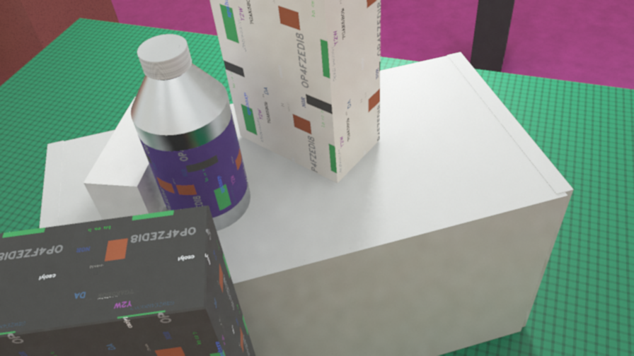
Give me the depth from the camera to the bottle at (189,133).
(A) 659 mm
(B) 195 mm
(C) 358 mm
C

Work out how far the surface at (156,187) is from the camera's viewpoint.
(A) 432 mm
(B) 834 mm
A

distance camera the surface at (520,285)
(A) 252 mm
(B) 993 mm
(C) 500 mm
C

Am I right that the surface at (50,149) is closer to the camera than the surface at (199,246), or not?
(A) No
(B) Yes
A

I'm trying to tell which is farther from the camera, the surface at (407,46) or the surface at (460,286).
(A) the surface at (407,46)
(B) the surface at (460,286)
A

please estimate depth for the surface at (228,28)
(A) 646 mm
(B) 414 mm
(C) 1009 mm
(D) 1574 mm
B

